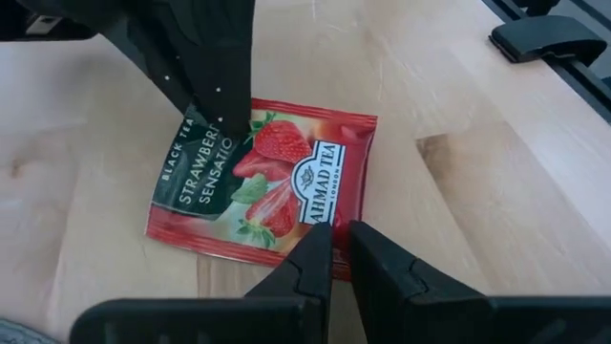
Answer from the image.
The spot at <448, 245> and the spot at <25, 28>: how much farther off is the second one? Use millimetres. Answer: 29 mm
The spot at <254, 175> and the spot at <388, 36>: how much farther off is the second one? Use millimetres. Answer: 67 mm
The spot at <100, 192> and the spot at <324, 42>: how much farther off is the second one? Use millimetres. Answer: 52 mm
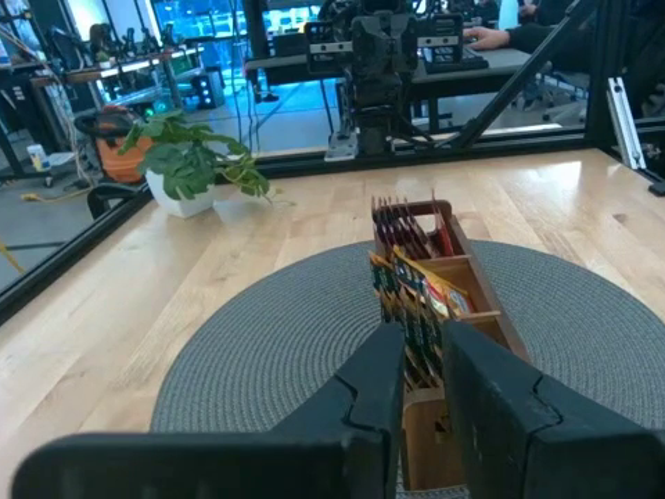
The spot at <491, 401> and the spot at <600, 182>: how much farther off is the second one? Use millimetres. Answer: 501 mm
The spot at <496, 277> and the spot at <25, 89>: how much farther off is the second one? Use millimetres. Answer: 3208 mm
